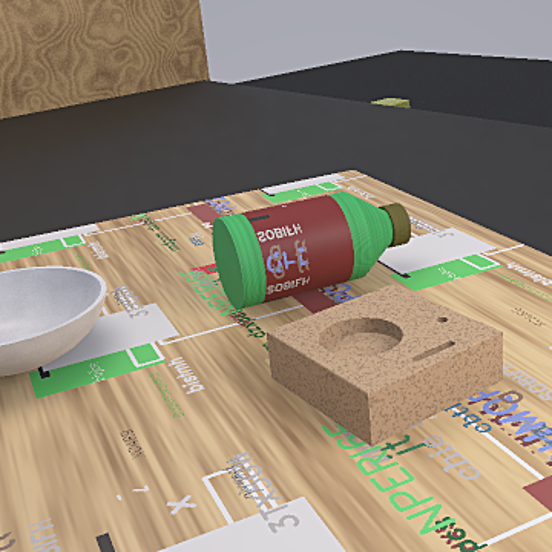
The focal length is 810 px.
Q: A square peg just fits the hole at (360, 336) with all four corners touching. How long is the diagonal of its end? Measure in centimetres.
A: 4.4
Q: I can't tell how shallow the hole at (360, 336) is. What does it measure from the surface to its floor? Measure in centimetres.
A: 0.9
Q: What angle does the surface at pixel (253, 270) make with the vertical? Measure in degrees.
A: 7
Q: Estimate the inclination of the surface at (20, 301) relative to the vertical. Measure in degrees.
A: 41
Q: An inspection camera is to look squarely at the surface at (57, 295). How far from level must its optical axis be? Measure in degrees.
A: 37
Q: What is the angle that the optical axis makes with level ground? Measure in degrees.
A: 22
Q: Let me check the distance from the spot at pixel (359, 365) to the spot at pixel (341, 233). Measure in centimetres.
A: 14.9
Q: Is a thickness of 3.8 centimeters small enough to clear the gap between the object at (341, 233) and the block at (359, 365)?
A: Yep
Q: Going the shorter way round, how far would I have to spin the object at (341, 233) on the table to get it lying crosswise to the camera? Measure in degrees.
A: 22
